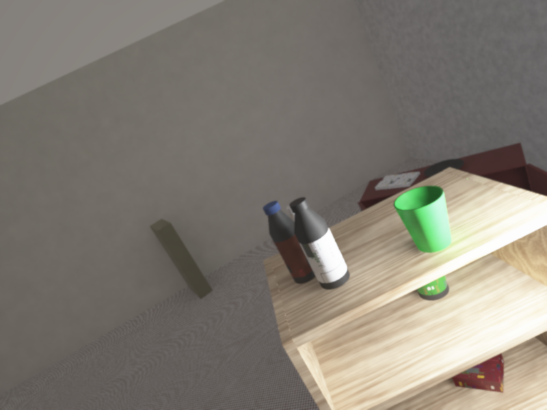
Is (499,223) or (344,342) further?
(344,342)

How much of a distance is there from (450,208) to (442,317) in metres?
0.217

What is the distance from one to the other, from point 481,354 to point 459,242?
200 mm

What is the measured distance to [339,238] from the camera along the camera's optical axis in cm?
76.8

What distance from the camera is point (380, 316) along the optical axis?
0.787 metres

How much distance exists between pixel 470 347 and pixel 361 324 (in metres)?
0.223

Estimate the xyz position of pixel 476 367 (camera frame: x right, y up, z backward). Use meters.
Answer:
(0.426, -0.343, -0.760)

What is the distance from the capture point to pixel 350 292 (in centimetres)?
59.1

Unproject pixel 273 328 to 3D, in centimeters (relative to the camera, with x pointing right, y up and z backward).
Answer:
(0.3, -94.0, -275.4)

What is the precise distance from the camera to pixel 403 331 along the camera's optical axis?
28.47 inches

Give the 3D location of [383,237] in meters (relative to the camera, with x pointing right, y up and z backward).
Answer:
(0.211, -0.062, -0.694)

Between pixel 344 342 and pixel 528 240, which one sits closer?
pixel 528 240

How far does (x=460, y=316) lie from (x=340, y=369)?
25.2 centimetres

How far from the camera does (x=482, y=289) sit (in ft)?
2.384

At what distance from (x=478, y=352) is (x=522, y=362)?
24.5 centimetres

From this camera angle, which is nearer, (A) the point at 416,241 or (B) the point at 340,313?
(B) the point at 340,313

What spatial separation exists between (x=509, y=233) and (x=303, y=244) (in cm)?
31.1

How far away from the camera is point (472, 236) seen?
1.895 feet

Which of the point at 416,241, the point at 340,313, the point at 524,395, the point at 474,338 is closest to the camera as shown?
the point at 340,313

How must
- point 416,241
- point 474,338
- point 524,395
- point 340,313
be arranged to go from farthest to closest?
point 524,395 > point 474,338 > point 416,241 > point 340,313

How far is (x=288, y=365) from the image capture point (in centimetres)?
233.5

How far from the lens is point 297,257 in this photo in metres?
0.658

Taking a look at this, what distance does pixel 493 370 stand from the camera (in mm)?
739
